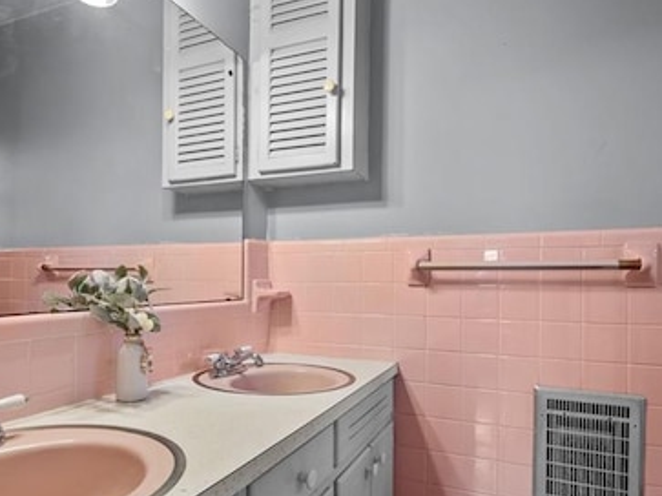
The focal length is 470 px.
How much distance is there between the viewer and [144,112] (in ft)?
4.64

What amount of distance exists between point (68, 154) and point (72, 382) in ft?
1.81

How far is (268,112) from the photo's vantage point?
173 centimetres

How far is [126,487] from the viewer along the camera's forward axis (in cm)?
69

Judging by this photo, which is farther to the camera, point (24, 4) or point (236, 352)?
point (236, 352)

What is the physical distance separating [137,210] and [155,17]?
589 mm

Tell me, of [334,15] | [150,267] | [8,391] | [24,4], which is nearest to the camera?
[8,391]

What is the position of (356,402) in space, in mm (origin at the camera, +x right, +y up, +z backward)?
(61, -399, -1192)

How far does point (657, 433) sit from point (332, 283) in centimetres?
103

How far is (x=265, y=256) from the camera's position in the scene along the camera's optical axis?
1.79m

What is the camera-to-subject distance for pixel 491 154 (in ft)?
5.21

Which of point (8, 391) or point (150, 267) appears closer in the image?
point (8, 391)

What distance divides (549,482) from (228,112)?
158 centimetres

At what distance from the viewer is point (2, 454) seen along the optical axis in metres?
0.67

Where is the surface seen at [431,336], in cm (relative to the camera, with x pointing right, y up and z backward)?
(32, -30, -156)

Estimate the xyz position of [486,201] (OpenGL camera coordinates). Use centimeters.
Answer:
(48, 14, -158)

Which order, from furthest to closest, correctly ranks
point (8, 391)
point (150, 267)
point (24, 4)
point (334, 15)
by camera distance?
1. point (334, 15)
2. point (150, 267)
3. point (24, 4)
4. point (8, 391)

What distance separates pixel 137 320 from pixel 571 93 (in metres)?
1.40

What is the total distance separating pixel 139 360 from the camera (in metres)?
1.01

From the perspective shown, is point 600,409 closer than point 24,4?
No

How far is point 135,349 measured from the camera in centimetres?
101

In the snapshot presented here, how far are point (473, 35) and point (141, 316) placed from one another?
4.49ft

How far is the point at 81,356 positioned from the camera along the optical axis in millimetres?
980
